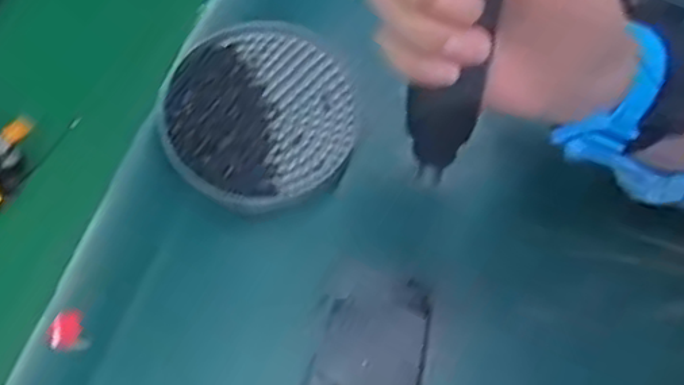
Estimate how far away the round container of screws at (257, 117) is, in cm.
48.0
